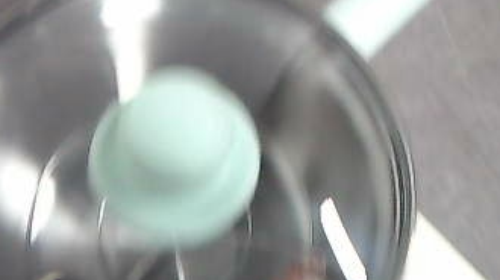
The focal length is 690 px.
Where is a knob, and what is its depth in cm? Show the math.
Pixel: (175, 153)
Edge pixels: (118, 101), (237, 220)
Apparent span = √((237 − 118)² + (220 − 101)²) = 168 px
True span ≈ 4.8 cm
Distance = focal length × true span / apparent span = 690 × 4.8 / 168 = 19.7 cm
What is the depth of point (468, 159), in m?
0.401
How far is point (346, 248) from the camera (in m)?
0.237
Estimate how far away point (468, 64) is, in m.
0.427
